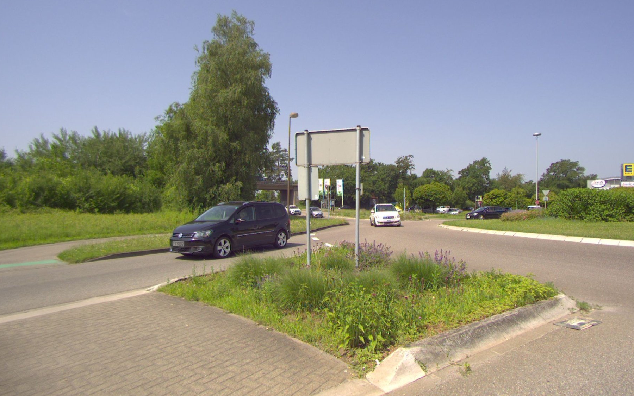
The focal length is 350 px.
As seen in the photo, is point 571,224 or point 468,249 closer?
point 468,249

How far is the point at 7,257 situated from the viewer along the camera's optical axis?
10852 millimetres

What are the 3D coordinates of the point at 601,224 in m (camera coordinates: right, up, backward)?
(12.08, -1.06, -14.42)

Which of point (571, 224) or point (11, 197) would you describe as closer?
point (571, 224)

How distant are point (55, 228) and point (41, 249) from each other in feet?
14.9

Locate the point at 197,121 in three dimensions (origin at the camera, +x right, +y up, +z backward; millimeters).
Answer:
(-10531, 6436, -30921)

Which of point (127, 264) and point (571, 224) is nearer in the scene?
point (127, 264)

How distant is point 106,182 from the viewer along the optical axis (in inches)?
1028

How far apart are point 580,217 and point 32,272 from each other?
2207 cm

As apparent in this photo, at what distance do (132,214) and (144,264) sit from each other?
53.4ft

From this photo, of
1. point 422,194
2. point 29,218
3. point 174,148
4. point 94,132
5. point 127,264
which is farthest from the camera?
point 94,132

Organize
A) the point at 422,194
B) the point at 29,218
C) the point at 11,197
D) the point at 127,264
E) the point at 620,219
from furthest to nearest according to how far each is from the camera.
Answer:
the point at 422,194 → the point at 11,197 → the point at 29,218 → the point at 620,219 → the point at 127,264

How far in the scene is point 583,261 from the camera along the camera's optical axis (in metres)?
7.95

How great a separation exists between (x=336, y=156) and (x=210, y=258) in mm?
4563

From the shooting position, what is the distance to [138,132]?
6976cm

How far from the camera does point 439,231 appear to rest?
1558cm

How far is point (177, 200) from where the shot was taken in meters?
32.0

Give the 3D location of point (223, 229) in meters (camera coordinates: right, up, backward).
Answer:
(-2.77, -0.89, -10.34)

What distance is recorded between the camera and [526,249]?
9.73 meters

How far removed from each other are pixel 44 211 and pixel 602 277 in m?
26.2

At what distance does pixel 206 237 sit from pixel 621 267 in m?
10.3

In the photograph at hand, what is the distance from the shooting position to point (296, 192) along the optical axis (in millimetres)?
8059

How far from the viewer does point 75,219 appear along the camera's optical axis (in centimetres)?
1991
